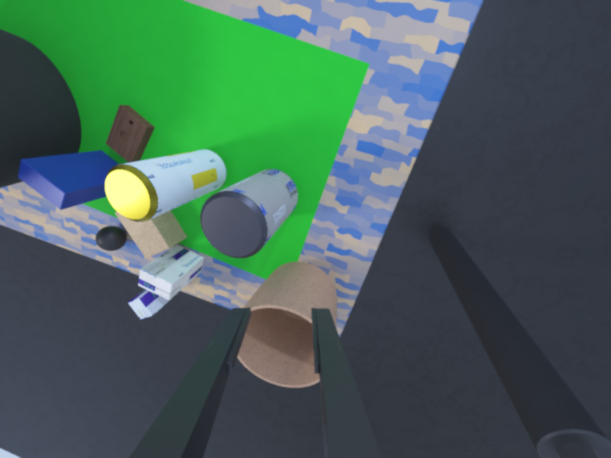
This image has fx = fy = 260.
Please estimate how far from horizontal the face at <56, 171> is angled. 90 degrees.
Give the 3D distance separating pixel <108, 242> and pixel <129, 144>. 0.154 m.
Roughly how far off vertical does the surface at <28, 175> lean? 90 degrees.
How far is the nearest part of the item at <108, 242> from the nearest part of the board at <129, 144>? 0.114 m.
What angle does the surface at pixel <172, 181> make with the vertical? 0 degrees.
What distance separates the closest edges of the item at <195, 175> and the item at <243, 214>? 0.035 m.
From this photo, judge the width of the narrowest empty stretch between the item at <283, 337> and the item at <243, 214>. 0.062 m.
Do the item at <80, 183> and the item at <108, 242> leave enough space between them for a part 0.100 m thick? No.
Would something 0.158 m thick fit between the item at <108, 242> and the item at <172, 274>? No.
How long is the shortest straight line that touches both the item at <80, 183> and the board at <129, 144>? 0.023 m.
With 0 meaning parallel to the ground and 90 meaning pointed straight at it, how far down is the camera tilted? 64 degrees.
